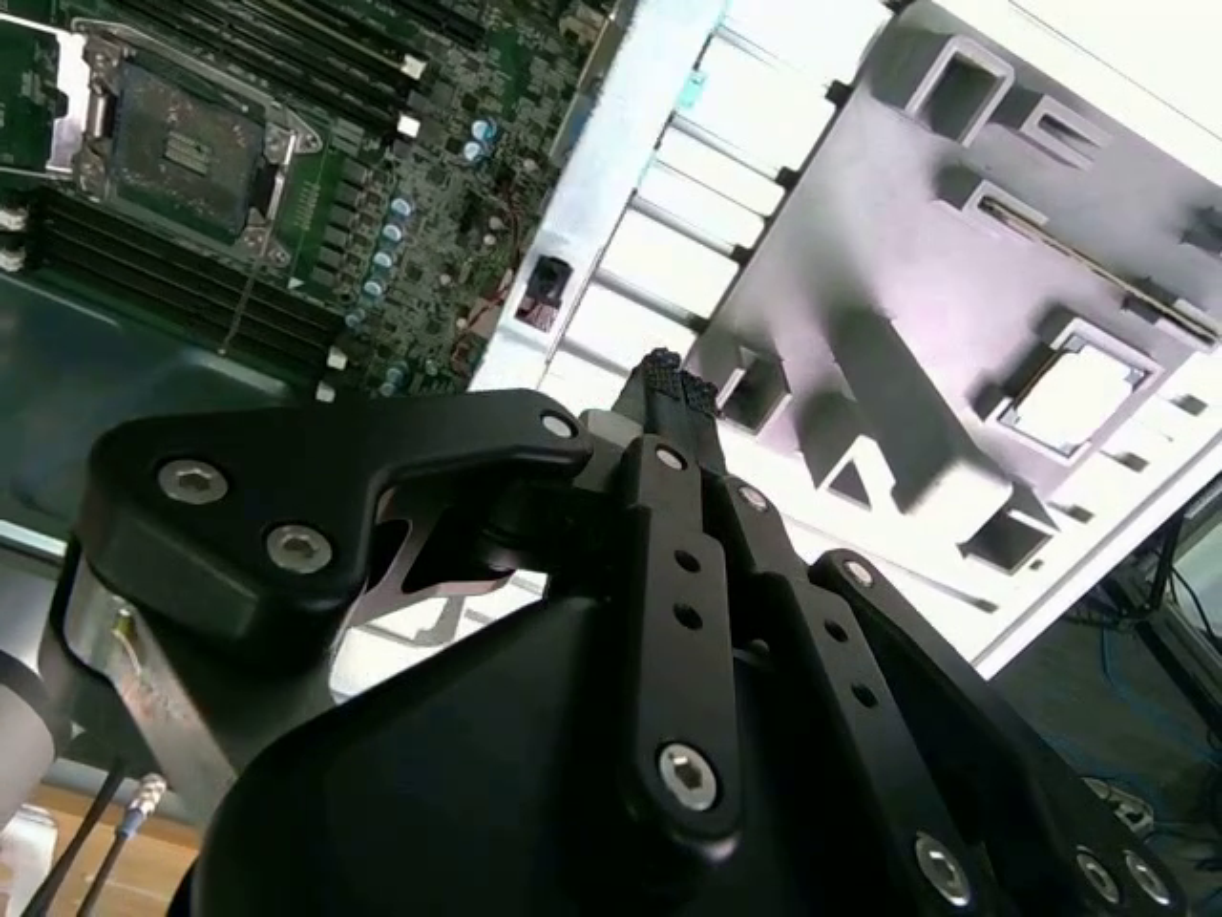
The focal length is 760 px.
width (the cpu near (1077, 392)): 59 mm
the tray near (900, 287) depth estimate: 359 mm
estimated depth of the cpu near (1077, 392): 366 mm
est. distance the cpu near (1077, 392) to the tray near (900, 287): 103 mm
